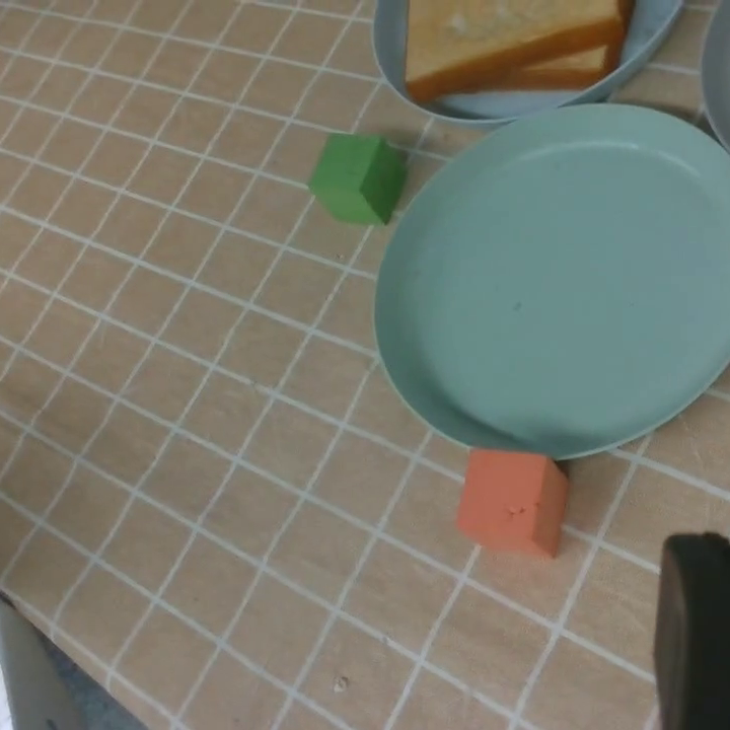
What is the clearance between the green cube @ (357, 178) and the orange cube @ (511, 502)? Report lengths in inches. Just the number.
6
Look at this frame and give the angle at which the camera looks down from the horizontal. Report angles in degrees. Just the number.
53
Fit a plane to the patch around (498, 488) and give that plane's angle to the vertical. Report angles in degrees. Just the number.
89
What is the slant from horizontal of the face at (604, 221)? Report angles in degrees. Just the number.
1
